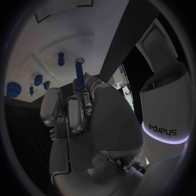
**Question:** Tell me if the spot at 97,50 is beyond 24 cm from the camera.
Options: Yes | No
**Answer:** No

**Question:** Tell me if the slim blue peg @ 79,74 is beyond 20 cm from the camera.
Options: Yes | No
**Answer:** No

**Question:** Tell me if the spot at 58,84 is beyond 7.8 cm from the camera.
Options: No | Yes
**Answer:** Yes

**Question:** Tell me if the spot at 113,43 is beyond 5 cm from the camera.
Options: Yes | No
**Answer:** Yes

